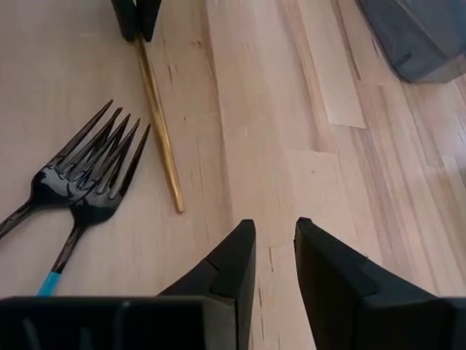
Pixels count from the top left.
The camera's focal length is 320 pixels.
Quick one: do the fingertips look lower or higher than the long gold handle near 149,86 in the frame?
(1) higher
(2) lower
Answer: 2
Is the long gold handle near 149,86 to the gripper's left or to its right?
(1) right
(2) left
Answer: 2
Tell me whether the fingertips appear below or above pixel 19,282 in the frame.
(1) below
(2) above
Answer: 2
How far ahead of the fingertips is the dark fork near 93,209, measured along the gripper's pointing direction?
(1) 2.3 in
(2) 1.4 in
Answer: 2
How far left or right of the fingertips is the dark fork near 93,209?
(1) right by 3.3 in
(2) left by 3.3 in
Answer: 2
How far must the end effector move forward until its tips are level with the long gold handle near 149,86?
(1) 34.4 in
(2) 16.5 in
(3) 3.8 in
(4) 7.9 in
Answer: 3
